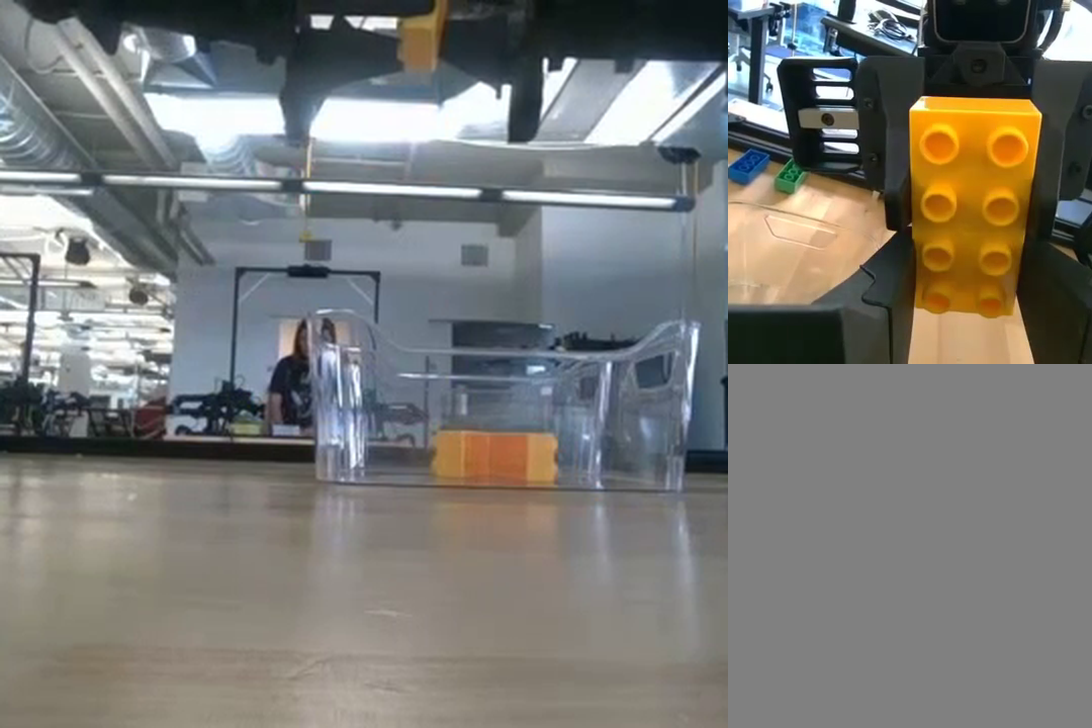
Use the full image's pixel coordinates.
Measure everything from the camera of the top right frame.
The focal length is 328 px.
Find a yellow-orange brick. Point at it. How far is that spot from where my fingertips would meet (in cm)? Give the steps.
Where the fingertips would meet: at (965, 242), depth ≈ 11.0 cm
Yellow-orange brick: at (968, 278), depth ≈ 9.6 cm
Ahead = object depth − fingertip depth = 9.6 − 11.0 = -1.4 cm
Right of the fingertips ≈ 0.0 cm
Down from the fingertips ≈ 0.9 cm
Total distance = √(ahead² + right² + down²) = √((-1.4)² + 0.0² + 0.9²) = 1.7 cm
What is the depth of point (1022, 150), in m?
0.081
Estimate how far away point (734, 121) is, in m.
0.575
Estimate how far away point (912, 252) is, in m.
0.086
